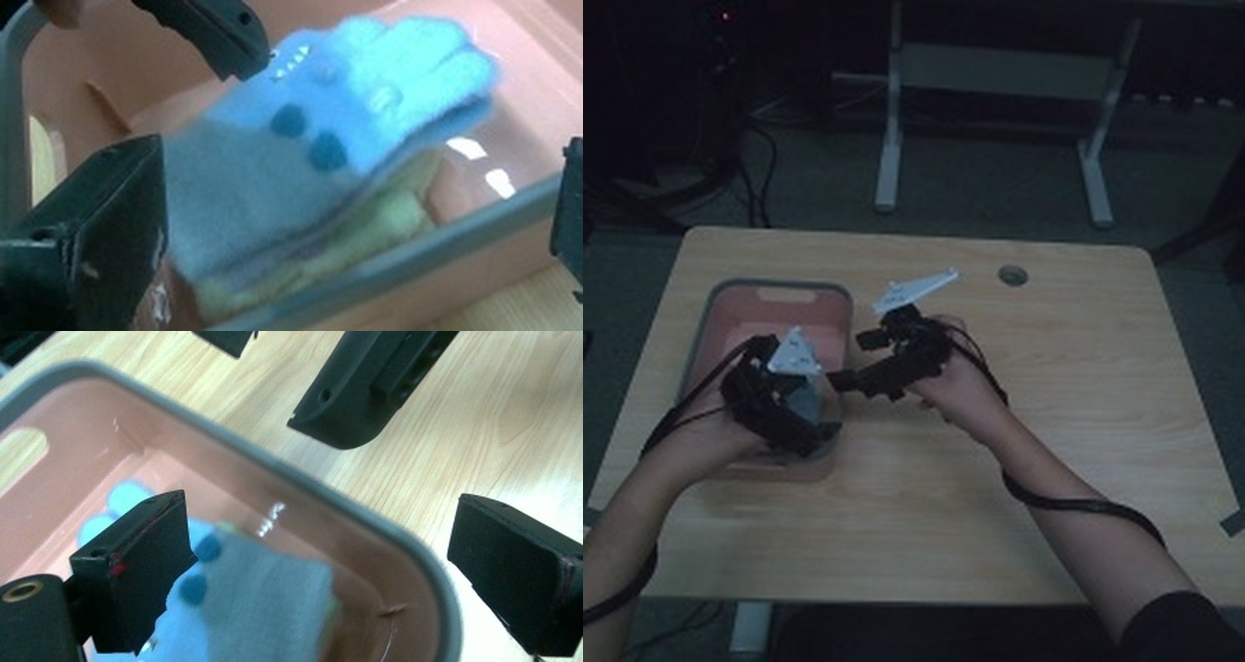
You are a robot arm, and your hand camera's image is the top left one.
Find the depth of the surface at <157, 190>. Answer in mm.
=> The surface at <157, 190> sits about 82 mm away.
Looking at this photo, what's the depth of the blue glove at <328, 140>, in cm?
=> It's roughly 18.1 cm from the lens.
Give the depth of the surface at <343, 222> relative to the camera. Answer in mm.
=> It's about 196 mm away.
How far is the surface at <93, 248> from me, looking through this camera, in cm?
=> 6.2 cm.
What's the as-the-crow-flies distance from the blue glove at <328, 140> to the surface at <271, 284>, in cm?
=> roughly 5.4 cm
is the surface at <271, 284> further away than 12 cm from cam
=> yep
